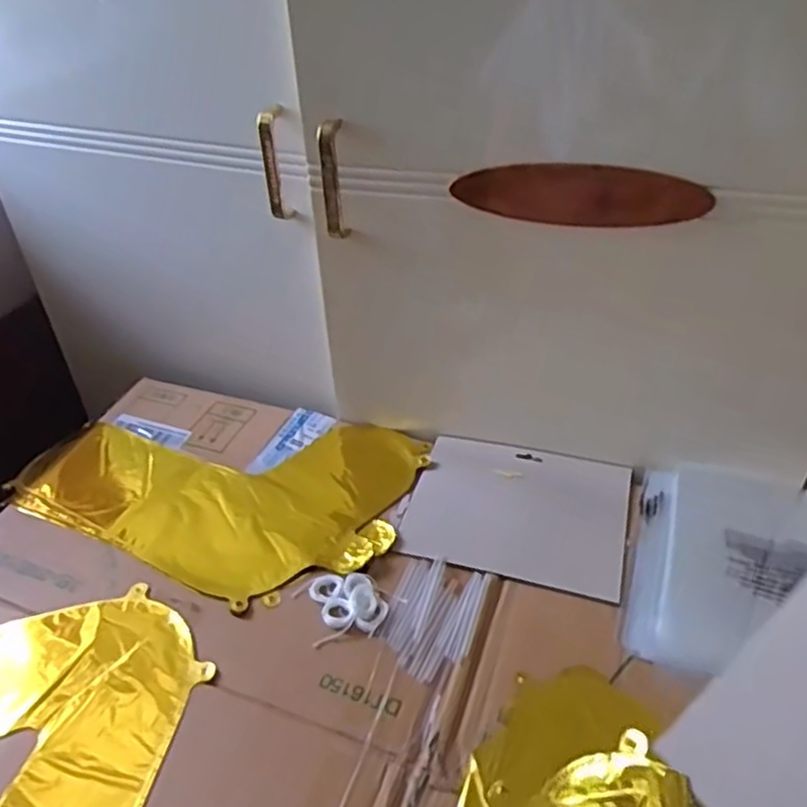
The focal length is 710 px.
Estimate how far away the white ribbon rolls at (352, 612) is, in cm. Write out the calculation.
Edges: (320, 610), (389, 610)
True size ~ 5.7 cm
Size in the image = 389 - 320 = 69 px
Depth = focal length * true size / size in the image = 710 * 5.7 / 69 = 58.7 cm
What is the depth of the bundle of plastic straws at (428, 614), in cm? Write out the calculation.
Edges: (453, 567), (410, 675)
True size ~ 9.4 cm
Size in the image = sqrt((453 - 410)**2 + (675 - 567)**2) = 116 px
Depth = focal length * true size / size in the image = 710 * 9.4 / 116 = 57.5 cm
